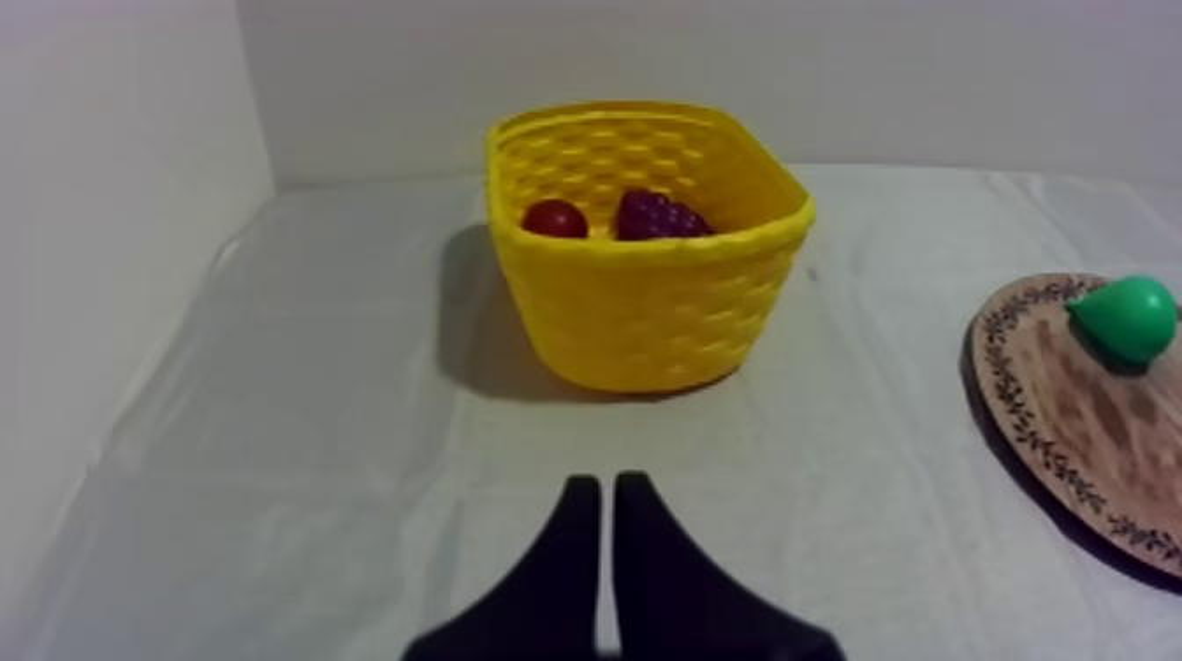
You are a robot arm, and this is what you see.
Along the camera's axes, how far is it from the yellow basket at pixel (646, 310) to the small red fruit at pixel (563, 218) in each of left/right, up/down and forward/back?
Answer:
4.9 cm left, 7.4 cm up and 15.5 cm forward
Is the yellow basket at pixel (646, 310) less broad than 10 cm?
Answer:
no
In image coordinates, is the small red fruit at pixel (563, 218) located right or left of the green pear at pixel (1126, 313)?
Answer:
left
